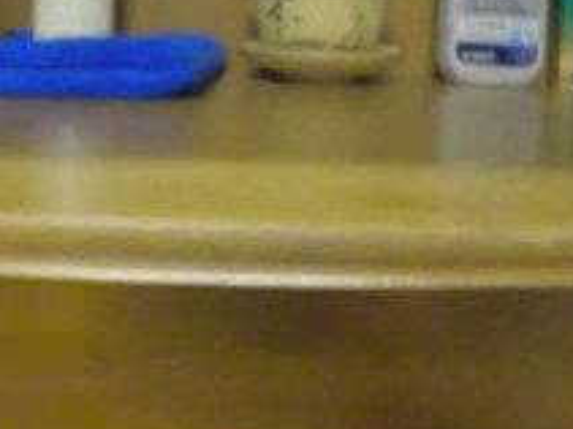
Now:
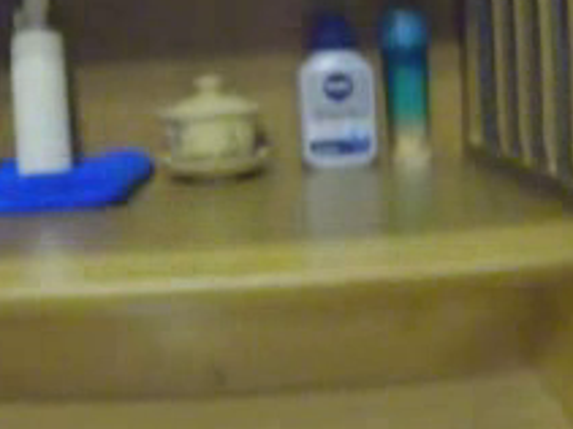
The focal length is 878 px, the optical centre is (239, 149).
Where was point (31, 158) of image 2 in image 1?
[53, 23]
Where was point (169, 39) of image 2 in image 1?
out of view
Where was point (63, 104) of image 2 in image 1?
out of view
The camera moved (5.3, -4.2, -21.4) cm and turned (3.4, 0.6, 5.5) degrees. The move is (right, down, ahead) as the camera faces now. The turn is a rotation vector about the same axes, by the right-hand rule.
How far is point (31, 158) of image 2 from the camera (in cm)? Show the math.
In image 1: (53, 23)
Lens distortion: too large to triangulate
Estimated depth ≈ 67.9 cm
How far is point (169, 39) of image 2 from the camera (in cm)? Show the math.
In image 1: out of view, so can't triangulate
Estimated depth ≈ 71.8 cm
